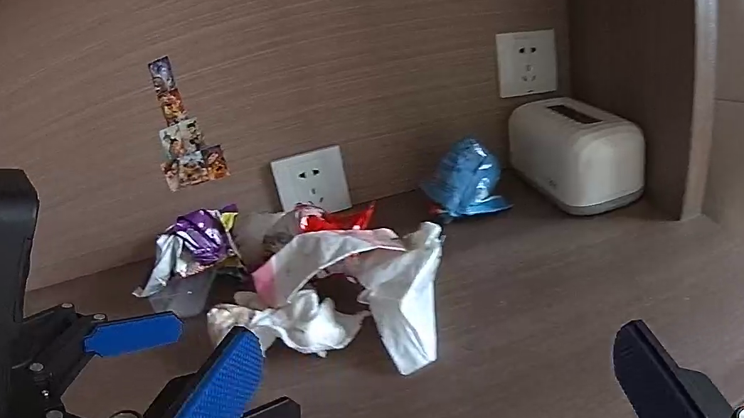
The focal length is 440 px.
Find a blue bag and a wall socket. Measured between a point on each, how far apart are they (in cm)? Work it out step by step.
Blue bag: at (464, 173), depth ≈ 46.3 cm
Wall socket: at (311, 177), depth ≈ 52.2 cm
Gap in the image plane ≈ 18.2 cm
Depth gap = 52.2 - 46.3 = 5.9 cm
Total distance = sqrt(gap in the image plane^2 + depth gap^2) = sqrt(18.2^2 + 5.9^2) = 19.1 cm
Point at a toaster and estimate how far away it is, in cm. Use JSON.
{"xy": [573, 163], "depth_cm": 43.9}
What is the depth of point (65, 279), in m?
0.47
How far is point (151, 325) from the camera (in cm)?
19.2
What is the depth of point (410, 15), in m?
0.48
